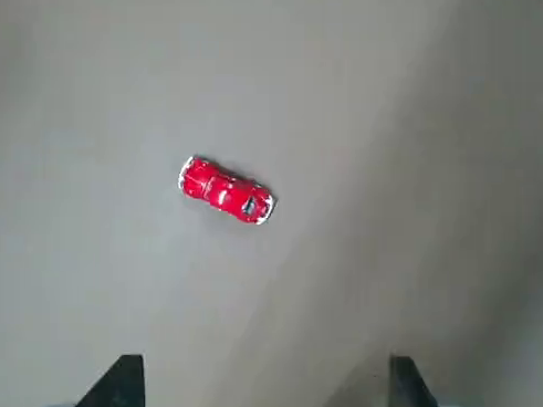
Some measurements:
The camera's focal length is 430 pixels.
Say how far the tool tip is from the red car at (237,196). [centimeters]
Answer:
35.8 cm.
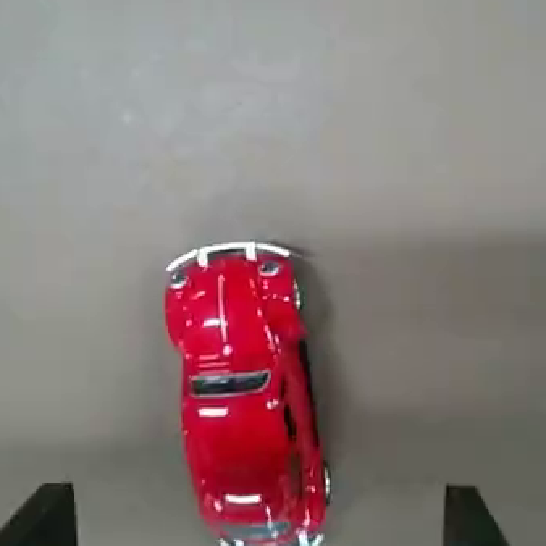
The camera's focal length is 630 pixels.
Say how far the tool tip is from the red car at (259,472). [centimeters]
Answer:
4.4 cm.
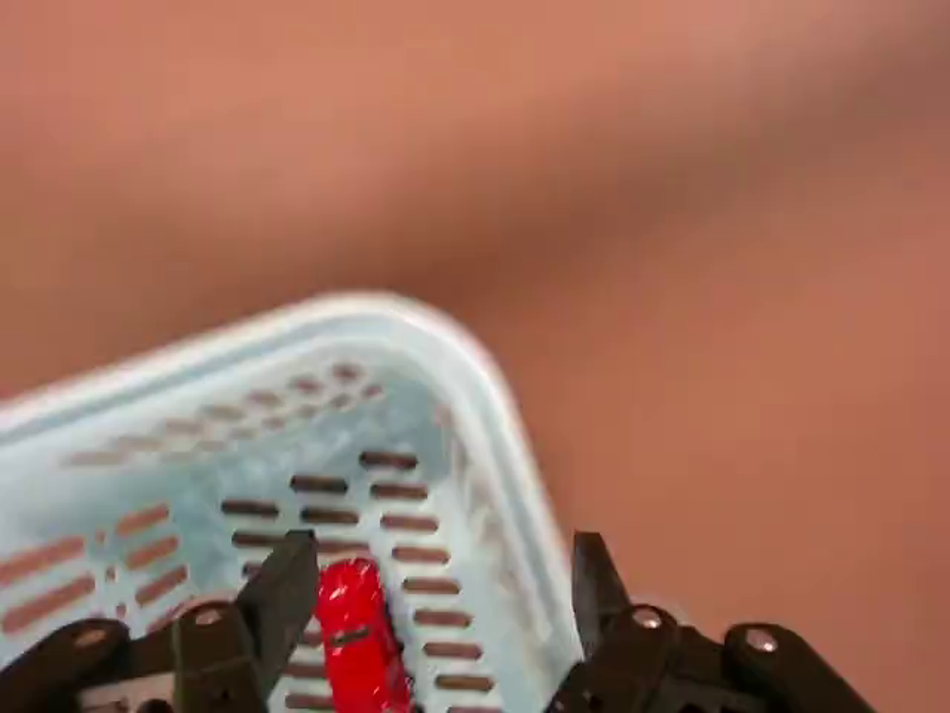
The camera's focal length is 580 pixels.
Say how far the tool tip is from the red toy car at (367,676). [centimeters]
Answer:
23.3 cm.
